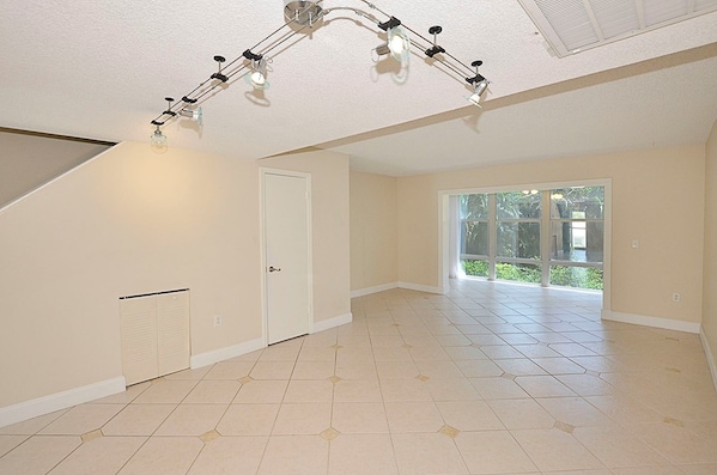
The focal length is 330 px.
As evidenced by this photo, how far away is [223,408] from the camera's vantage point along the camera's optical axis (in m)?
2.65

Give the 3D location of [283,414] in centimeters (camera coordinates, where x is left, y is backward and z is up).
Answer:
(60, -257, -139)

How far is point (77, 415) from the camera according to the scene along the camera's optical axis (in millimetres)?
2530

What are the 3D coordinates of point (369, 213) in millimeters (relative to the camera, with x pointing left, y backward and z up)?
(-210, -6846, 502)

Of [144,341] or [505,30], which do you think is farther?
[144,341]

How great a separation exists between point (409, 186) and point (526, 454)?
572 centimetres

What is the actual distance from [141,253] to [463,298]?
5.53 m

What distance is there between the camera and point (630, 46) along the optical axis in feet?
4.68

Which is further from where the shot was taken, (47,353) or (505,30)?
(47,353)

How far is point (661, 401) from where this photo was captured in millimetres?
2745

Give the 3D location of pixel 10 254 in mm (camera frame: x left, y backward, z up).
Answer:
(2614, -2384, -125)

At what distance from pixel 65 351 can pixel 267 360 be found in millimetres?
1750

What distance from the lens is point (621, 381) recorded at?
10.2 ft

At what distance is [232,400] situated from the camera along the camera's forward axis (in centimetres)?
278

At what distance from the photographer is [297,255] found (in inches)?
169

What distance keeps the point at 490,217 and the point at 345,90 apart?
761cm

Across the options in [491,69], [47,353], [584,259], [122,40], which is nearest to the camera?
[122,40]

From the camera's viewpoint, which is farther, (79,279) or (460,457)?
(79,279)

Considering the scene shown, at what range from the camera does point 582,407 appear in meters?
2.67

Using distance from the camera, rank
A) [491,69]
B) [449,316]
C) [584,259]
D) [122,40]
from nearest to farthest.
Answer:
[122,40], [491,69], [449,316], [584,259]

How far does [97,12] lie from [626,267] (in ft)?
20.6

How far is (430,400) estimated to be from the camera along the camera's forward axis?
278 centimetres

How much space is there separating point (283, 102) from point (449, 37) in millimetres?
1085
